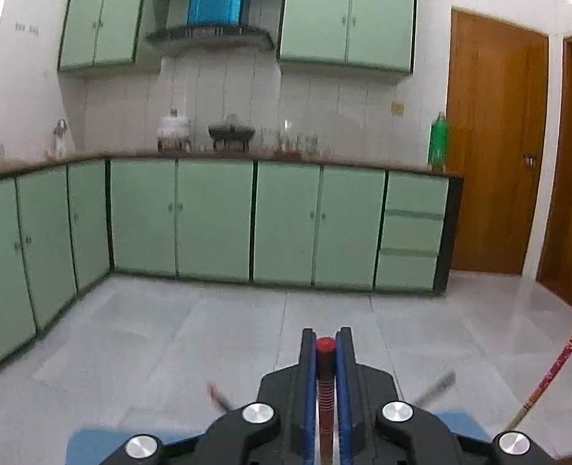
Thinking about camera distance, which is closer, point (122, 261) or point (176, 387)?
point (176, 387)

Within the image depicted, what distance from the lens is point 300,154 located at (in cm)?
216.8

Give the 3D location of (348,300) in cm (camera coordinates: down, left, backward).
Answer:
(39.8, -36.3, -215.7)

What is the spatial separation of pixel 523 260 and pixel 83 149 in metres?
3.663

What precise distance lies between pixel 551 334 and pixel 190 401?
6.261 feet

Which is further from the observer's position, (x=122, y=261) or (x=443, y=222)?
(x=122, y=261)

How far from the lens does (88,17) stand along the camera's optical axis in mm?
2003

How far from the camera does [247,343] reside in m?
1.652

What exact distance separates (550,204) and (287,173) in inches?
80.36

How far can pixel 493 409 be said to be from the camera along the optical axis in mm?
1177

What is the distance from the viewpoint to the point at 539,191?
2510 mm

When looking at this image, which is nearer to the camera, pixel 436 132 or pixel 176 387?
pixel 176 387

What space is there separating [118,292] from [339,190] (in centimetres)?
142.2

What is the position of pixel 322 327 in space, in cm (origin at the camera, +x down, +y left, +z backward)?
(47.5, -18.0, -183.7)

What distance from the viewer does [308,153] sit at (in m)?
2.185

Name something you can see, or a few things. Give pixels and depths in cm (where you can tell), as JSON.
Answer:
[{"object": "blue mat", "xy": [84, 453], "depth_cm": 38.7}, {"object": "red-capped wooden chopstick", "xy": [324, 438]}]

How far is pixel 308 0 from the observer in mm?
1916

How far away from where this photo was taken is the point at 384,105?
2461 millimetres
